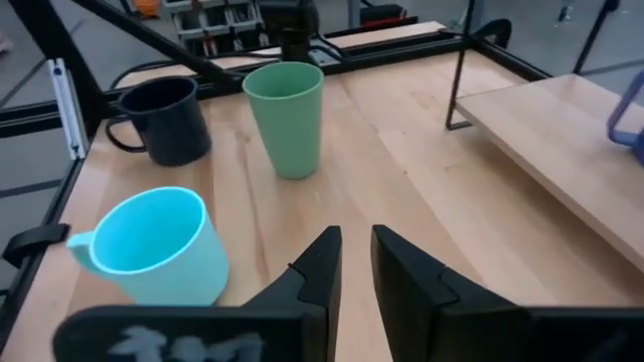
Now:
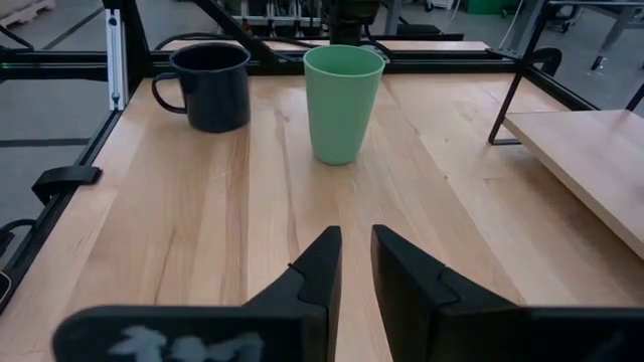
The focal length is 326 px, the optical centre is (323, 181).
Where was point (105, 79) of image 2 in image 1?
[62, 129]
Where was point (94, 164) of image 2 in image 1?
[60, 221]
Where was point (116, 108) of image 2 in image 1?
[77, 156]
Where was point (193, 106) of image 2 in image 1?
[151, 143]
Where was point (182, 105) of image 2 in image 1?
[140, 143]
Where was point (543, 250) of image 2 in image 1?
[504, 231]
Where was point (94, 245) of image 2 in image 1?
[70, 304]
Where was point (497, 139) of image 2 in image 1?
[453, 123]
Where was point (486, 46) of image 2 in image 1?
[439, 26]
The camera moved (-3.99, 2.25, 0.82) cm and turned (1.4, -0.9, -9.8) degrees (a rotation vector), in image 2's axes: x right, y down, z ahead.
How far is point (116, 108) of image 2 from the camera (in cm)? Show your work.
In image 1: (77, 156)
Lens distortion: small
With the camera's turn undone = (77, 156) rotated by (-1.4, 0.9, 9.8) degrees = (93, 124)
Shift in x = 93 - 116 = -23 px
Pixels from centre = 93 - 323 = -230 px
Depth = (focal length × move right - pixels from centre × move ahead) / shift = (326 × (-3.99) - (-230) × 0.82) / (-23) = (-1300.74 - (-188.6)) / (-23) = -1112.14 / (-23) = 48.4 cm
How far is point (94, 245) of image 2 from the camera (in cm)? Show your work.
In image 1: (70, 304)
Lens distortion: small
With the camera's turn undone = (70, 304) rotated by (-1.4, 0.9, 9.8) degrees = (58, 267)
Shift in x = 58 - 94 = -36 px
Pixels from centre = 58 - 323 = -265 px
Depth = (focal length × move right - pixels from centre × move ahead) / shift = (326 × (-3.99) - (-265) × 0.82) / (-36) = (-1300.74 - (-217.3)) / (-36) = -1083.44 / (-36) = 30.1 cm
